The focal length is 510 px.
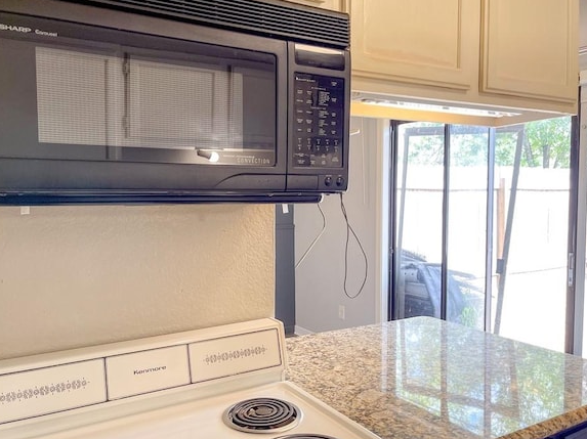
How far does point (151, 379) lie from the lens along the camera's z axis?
103cm

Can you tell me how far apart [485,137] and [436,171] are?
40 cm

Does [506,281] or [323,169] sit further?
[506,281]

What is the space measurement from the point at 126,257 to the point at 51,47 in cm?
47

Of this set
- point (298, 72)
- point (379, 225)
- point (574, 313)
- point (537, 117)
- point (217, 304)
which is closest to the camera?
point (298, 72)

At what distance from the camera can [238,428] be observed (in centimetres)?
96

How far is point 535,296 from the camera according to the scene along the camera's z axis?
11.3 ft

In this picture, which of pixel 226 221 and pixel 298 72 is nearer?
pixel 298 72

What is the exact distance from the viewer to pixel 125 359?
1.01 meters

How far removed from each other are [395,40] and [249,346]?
795 mm

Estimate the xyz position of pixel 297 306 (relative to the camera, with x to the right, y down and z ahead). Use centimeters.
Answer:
(4, 79, 469)

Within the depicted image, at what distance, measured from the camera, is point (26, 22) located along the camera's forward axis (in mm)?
726

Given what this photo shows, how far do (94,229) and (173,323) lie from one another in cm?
27

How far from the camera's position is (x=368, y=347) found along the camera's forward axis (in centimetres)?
152

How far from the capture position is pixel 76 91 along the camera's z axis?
763mm

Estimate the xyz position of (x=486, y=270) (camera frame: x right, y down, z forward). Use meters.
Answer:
(1.34, 0.36, 3.60)

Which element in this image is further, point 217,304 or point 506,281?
point 506,281

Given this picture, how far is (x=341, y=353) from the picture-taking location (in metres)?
1.46

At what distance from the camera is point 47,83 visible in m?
0.74

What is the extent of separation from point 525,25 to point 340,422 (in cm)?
119

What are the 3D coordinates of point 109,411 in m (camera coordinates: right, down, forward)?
(-0.35, 0.37, 0.98)

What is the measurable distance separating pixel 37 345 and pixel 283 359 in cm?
53

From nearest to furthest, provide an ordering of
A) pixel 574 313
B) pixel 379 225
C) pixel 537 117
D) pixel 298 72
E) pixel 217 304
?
1. pixel 298 72
2. pixel 217 304
3. pixel 537 117
4. pixel 574 313
5. pixel 379 225
